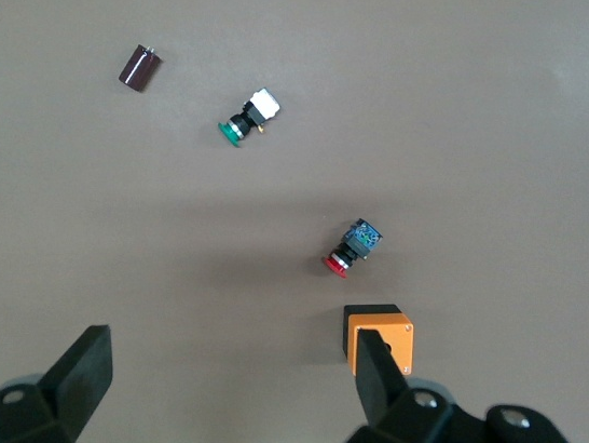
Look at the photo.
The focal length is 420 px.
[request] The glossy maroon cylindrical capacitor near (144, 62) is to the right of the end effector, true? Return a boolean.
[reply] false
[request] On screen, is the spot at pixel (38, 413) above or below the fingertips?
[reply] below
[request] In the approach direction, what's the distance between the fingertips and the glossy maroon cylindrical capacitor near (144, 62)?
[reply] 37.4 cm
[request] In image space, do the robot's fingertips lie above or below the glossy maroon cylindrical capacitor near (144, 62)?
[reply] below
